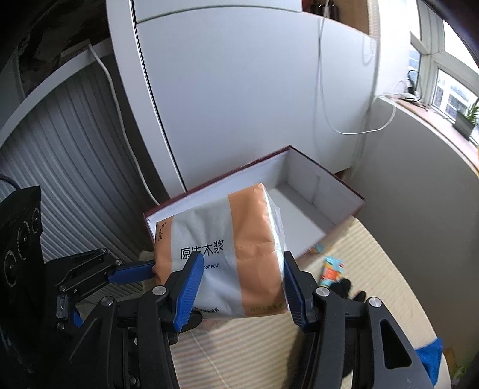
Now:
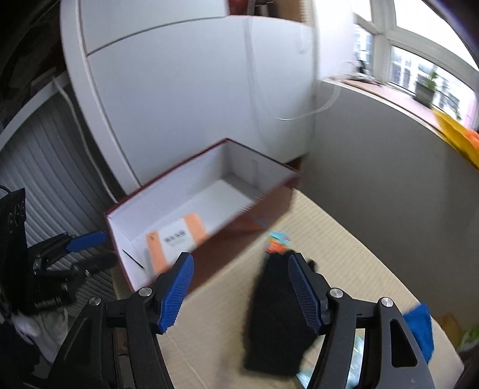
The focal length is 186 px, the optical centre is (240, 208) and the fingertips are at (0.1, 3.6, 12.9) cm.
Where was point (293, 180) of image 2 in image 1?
[360, 209]
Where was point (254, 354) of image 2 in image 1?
[297, 381]
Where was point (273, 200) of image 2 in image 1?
[338, 230]
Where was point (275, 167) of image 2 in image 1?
[342, 189]
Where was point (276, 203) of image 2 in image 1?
[339, 231]
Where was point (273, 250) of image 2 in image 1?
[328, 277]
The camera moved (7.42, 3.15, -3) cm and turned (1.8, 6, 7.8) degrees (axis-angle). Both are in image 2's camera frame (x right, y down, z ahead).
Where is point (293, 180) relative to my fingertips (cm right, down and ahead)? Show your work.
Match in image 1: (360, 209)
Lens distortion: too large to triangulate
Depth ≈ 29.7 cm
Right of the camera ≈ 8.9 cm
Down from the camera ≈ -4.6 cm
Offset = (right, down, depth) − fingertips = (8.9, -4.6, 29.7) − (0.1, 3.6, 12.9) = (8.8, -8.2, 16.8) cm
If I closed now, would that point be between the fingertips? no
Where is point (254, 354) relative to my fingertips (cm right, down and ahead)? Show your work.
Match in image 1: (297, 381)
Lens distortion: too large to triangulate
Depth ≈ 18.2 cm
Right of the camera ≈ 1.8 cm
Down from the camera ≈ 18.6 cm
Offset = (right, down, depth) − fingertips = (1.8, 18.6, 18.2) − (0.1, 3.6, 12.9) = (1.7, 15.0, 5.3) cm
If I closed now, would that point be between the fingertips? no
